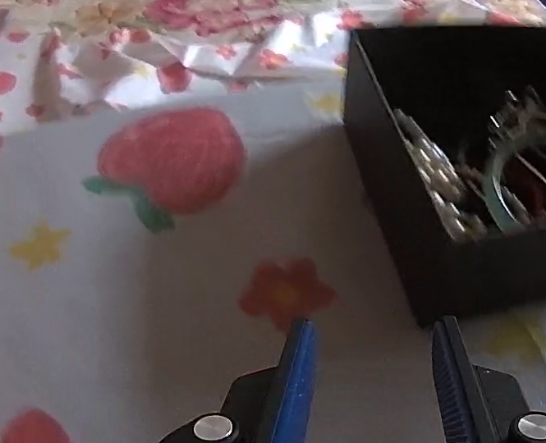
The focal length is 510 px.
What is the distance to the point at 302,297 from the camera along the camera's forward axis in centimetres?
19.5

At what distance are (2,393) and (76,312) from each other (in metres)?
0.047

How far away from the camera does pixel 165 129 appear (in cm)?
26.4

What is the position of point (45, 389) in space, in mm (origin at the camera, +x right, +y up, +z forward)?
(-90, -63, 174)

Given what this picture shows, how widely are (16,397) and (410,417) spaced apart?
14.9cm

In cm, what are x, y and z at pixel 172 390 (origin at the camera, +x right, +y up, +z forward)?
(-3.8, -6.0, 17.3)

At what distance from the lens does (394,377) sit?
0.171 meters

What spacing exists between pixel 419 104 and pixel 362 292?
0.107 meters

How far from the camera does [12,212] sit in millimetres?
232

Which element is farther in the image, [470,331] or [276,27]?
[276,27]

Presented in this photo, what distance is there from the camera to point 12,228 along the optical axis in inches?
8.88

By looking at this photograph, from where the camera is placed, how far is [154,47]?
2.534 feet

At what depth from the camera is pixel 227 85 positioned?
2.425ft

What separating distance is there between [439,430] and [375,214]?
3.87 inches

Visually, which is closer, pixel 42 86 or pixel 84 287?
pixel 84 287

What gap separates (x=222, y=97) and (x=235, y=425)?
0.737 ft

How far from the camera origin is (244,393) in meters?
0.095

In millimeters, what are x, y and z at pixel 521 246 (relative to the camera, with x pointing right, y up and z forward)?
(77, -8, 145)

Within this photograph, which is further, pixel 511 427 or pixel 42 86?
pixel 42 86

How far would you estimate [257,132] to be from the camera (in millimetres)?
258

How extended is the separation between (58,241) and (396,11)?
0.816m

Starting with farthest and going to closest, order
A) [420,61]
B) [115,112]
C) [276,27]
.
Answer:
[276,27] → [115,112] → [420,61]

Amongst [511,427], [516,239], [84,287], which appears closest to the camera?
[511,427]
